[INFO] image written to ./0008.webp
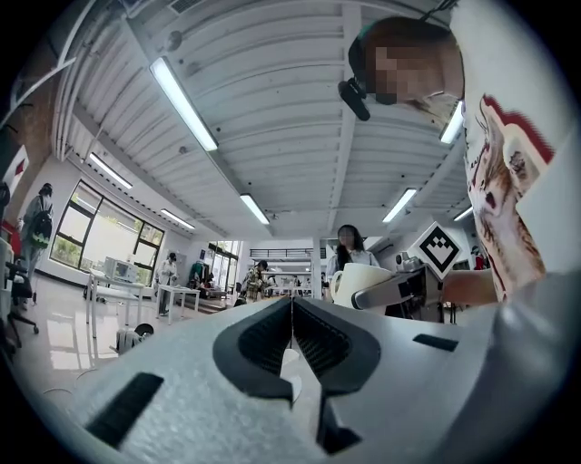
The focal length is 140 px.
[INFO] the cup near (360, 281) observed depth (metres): 0.20
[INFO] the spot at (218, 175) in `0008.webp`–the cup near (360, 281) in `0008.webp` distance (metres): 2.88
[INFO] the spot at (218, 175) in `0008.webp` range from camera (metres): 2.36
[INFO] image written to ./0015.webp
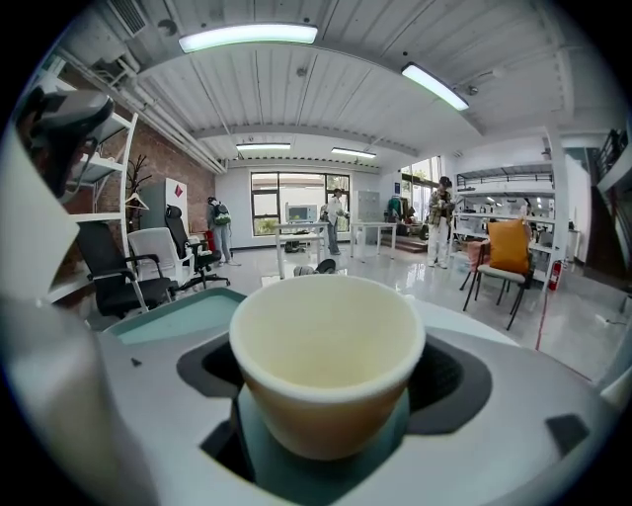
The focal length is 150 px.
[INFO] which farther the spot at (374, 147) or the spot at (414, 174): spot at (414, 174)
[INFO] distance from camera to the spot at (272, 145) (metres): 2.78
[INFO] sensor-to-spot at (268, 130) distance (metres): 2.48
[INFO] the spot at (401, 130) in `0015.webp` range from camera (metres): 2.59
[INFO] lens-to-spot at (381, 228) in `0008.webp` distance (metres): 4.15
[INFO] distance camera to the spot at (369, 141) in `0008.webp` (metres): 1.65
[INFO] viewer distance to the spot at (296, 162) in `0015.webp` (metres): 4.36
